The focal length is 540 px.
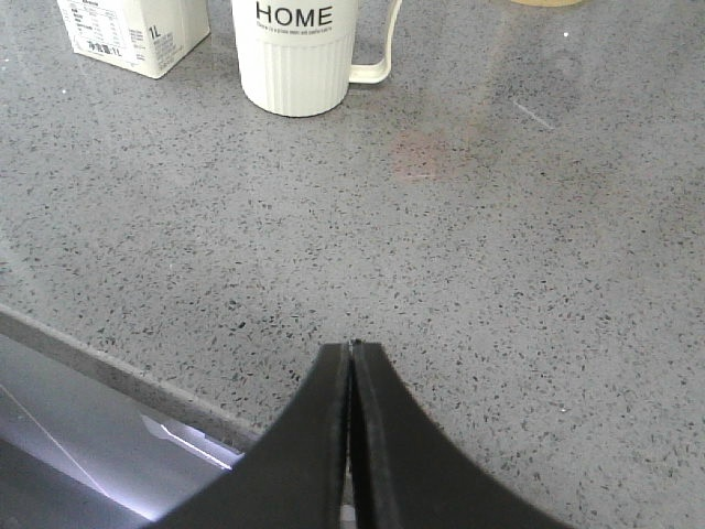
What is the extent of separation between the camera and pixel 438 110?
391 millimetres

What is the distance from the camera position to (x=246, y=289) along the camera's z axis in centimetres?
28.1

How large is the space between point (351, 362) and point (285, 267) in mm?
193

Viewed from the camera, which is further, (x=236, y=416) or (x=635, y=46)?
(x=635, y=46)

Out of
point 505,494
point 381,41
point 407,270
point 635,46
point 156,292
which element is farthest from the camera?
point 635,46

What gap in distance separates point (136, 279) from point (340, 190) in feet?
0.419

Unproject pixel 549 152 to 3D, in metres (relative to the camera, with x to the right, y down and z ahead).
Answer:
(0.137, -0.068, 0.373)

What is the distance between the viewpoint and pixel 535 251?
12.32 inches

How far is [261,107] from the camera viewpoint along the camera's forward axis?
37.2 centimetres

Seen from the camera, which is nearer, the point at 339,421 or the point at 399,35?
the point at 339,421

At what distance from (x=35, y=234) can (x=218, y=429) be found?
149mm

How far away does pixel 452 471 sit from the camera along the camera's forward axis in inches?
2.69

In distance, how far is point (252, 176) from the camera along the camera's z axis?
0.333 meters

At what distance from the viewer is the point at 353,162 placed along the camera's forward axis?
1.144 feet

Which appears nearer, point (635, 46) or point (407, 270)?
point (407, 270)

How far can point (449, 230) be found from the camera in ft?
1.045

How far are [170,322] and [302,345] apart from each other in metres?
0.066

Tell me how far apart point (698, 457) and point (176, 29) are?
399mm

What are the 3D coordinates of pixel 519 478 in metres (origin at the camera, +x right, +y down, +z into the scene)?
(0.071, 0.095, 0.228)

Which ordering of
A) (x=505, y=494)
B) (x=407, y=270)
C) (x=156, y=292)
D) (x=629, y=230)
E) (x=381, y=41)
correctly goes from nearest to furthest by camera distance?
(x=505, y=494) → (x=156, y=292) → (x=407, y=270) → (x=629, y=230) → (x=381, y=41)

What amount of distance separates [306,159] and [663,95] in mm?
293

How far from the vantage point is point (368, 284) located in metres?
0.288

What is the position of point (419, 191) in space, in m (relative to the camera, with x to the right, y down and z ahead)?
(0.044, -0.038, 0.338)
